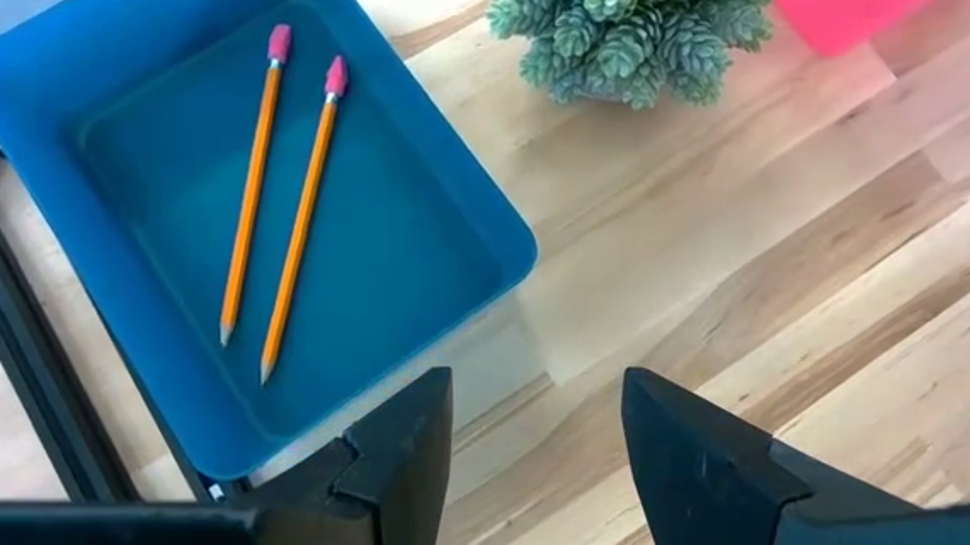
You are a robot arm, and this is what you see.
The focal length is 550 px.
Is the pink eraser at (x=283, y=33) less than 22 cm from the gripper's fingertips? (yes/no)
no
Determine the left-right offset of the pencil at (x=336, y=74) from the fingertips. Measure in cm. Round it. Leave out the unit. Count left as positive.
11
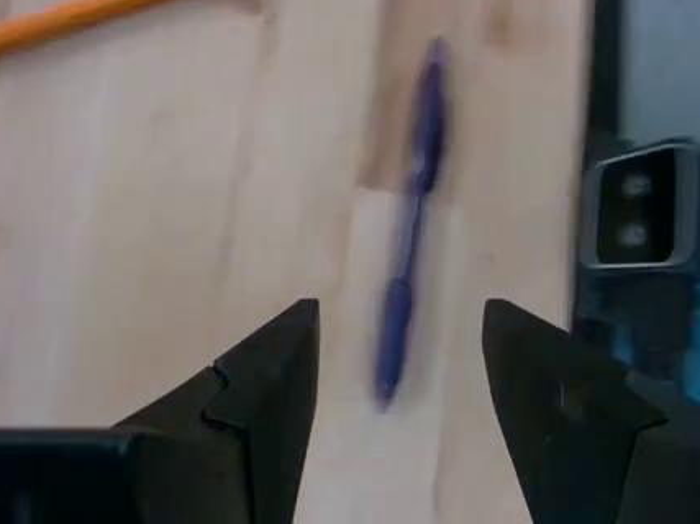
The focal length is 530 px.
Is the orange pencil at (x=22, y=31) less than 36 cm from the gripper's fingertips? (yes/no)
yes
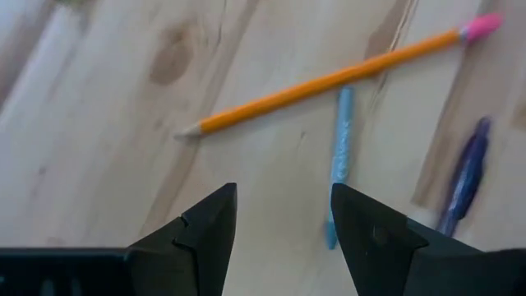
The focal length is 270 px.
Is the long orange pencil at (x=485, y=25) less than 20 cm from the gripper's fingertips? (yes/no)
yes
